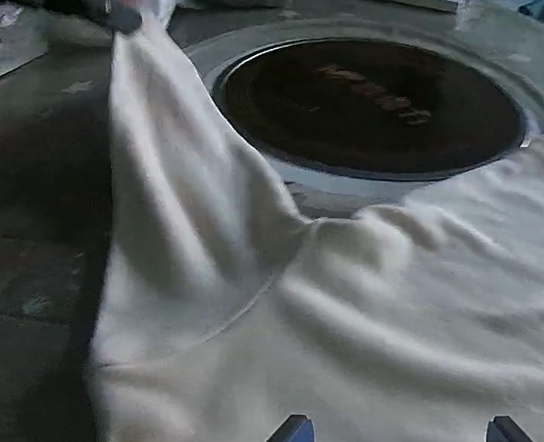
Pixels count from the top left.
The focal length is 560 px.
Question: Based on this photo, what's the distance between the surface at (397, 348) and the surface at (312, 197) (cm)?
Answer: 11.4 cm.

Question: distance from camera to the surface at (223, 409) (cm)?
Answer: 18.8 cm.

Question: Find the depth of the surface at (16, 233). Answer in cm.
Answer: 28.2 cm.

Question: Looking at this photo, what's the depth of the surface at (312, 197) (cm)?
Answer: 30.3 cm.

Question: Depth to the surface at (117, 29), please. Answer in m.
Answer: 0.307 m.

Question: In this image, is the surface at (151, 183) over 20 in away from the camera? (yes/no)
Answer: No.

